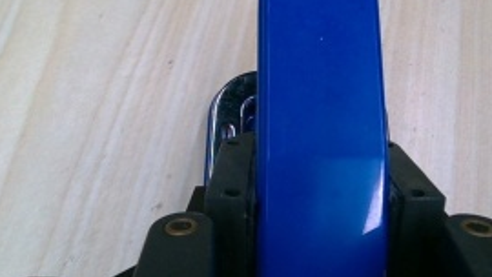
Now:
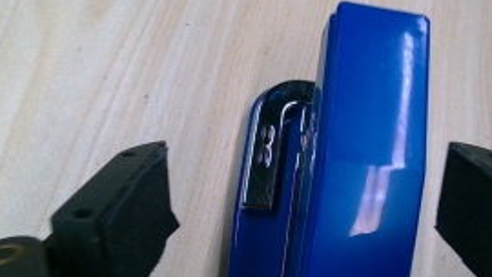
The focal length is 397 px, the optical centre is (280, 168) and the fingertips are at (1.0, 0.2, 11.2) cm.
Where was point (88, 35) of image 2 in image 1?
[109, 2]
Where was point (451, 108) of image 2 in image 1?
[485, 71]
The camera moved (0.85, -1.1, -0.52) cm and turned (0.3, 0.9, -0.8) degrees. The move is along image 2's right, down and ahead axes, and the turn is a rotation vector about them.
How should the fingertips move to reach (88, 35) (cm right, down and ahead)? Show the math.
Same point in image 1: (109, 2)
Lens distortion: small
With the camera's turn undone = (109, 2) rotated by (-0.3, -0.9, 0.8) degrees = (104, 1)
Disparity in y = 1 − 35 = -34 px
Pixels from centre = 1 − 168 = -167 px
Depth = (focal length × move down − pixels from centre × move ahead) / disparity = (397 × (-1.1) − (-167) × (-0.52)) / (-34) = (-436.7 − 86.84) / (-34) = -523.54 / (-34) = 15.4 cm
Right of the camera = (x − centre x) × depth / focal length = (88 − 280) × 15.4 / 397 = -7.4 cm
Down from the camera = (y − centre y) × depth / focal length = (35 − 168) × 15.4 / 397 = -5.2 cm
From the fingertips = (right, down, depth) − fingertips = (-7.4, -5.2, 15.4) − (1.0, 0.2, 11.2) = (-8.4, -5.4, 4.2) cm
Would the fingertips close on that exact spot? no
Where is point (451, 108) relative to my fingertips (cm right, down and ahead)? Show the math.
Same point in image 1: (485, 71)
Lens distortion: small
With the camera's turn undone = (485, 71) rotated by (-0.3, -0.9, 0.8) degrees = (478, 77)
Disparity in y = 77 − 108 = -31 px
Pixels from centre = 77 − 168 = -91 px
Depth = (focal length × move down − pixels from centre × move ahead) / disparity = (397 × (-1.1) − (-91) × (-0.52)) / (-31) = (-436.7 − 47.32) / (-31) = -484.02 / (-31) = 15.6 cm
Right of the camera = (x − centre x) × depth / focal length = (451 − 280) × 15.6 / 397 = 6.7 cm
Down from the camera = (y − centre y) × depth / focal length = (108 − 168) × 15.6 / 397 = -2.4 cm
From the fingertips = (right, down, depth) − fingertips = (6.7, -2.4, 15.6) − (1.0, 0.2, 11.2) = (5.7, -2.6, 4.4) cm
Would the fingertips close on that exact spot? no
